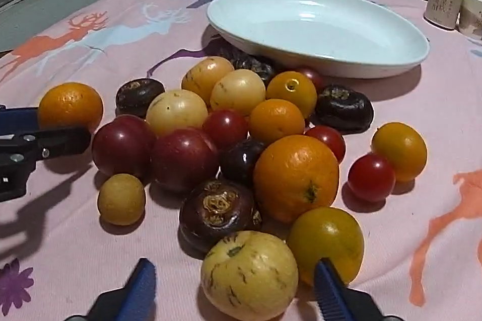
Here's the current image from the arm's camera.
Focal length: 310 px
The span of the pale yellow fruit seen at [249, 272] from edge to edge is 3.8 centimeters.
Comparing the plate seen at [336, 33] and the yellowish fruit seen at [322, 233], the more distant object is the plate.
Measured from the camera, the farther of the paper cup seen at [470, 4] and the pale yellow fruit seen at [249, 272] is the paper cup.
